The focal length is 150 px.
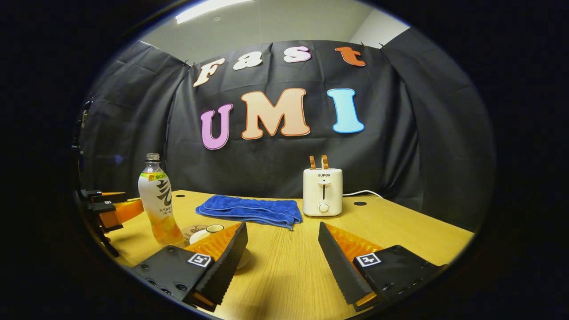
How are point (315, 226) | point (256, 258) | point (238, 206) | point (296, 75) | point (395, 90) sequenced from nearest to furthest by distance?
1. point (256, 258)
2. point (315, 226)
3. point (238, 206)
4. point (395, 90)
5. point (296, 75)

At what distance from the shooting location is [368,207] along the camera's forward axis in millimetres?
453

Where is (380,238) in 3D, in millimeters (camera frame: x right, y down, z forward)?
(215, 193, 228)

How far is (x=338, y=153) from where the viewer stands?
68.4cm

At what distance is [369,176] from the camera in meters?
0.632

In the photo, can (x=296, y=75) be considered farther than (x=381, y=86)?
Yes

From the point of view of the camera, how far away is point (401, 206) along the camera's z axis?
15.44 inches

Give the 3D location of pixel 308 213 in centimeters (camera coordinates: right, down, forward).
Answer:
(7.2, 18.1, 42.6)

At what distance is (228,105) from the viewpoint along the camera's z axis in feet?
2.654

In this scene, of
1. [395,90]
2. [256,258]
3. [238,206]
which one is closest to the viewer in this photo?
[256,258]

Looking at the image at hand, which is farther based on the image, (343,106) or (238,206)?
(343,106)

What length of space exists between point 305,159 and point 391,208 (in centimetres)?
49.3

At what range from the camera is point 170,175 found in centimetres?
82.8

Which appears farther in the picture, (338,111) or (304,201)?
(338,111)

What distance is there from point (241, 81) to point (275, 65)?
0.987 feet

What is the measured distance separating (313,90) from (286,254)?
2.949 ft

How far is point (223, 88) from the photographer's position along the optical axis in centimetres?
85.0

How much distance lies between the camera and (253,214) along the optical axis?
1.289 ft

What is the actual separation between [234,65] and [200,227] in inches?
52.25

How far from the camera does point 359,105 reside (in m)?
0.667

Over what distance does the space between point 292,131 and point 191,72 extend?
1.416 m

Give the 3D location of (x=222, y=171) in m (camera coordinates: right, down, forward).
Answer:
(-0.380, 0.054, 0.793)

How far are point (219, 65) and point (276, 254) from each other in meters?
1.588
